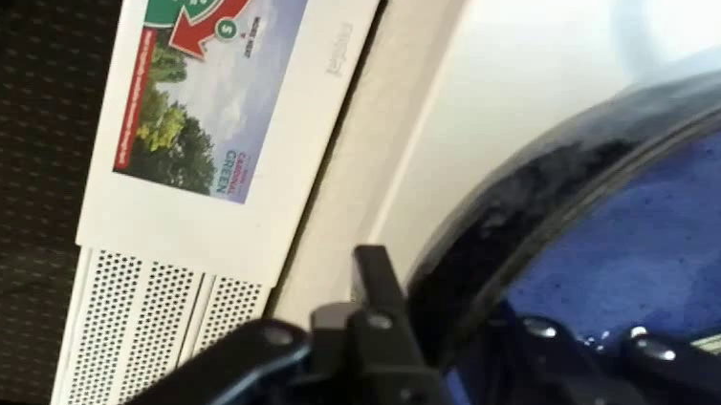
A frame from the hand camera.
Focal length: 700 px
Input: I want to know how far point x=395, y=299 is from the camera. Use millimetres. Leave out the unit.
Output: 140
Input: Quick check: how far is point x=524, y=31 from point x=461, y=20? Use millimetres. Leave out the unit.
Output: 19
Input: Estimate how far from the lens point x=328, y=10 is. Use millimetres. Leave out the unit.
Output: 359
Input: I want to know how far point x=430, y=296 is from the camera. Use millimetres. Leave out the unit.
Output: 152
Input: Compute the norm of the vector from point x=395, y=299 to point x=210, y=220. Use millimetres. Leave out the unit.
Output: 282
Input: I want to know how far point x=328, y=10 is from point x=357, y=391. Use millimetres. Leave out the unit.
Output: 280
